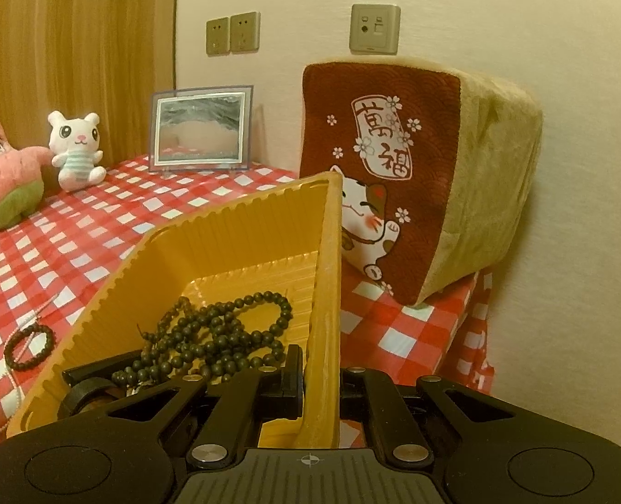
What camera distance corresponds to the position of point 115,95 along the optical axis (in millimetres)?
665

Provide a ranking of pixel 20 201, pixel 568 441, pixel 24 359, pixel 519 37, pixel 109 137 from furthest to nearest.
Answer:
pixel 109 137, pixel 20 201, pixel 519 37, pixel 24 359, pixel 568 441

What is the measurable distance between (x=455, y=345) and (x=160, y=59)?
92.8 cm

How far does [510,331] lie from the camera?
1.696ft

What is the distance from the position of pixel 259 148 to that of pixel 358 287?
467mm

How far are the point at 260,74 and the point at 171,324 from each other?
1.801ft

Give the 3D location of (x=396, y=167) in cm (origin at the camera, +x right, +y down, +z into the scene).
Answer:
(8.0, -8.0, 30.8)

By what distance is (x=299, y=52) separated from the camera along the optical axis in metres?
0.563

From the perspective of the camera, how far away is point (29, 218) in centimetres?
49.5

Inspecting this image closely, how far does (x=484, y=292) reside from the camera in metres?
0.489

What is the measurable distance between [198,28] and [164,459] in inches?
35.05

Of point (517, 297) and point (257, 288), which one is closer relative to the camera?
point (257, 288)

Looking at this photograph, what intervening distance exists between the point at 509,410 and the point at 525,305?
20.75 inches

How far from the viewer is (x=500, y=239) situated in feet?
1.170

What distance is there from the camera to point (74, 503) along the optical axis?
0.033m

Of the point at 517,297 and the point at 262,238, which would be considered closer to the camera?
the point at 262,238

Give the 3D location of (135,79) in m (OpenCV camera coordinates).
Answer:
(-0.429, -0.434, 0.691)

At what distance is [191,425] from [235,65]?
0.753 m

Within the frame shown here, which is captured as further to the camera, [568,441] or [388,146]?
[388,146]

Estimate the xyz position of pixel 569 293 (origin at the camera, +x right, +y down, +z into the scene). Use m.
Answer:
(0.413, 0.059, 0.429)

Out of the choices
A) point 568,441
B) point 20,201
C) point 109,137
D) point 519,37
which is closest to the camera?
point 568,441

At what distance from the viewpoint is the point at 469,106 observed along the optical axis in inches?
8.77

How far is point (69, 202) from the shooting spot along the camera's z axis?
0.549 meters
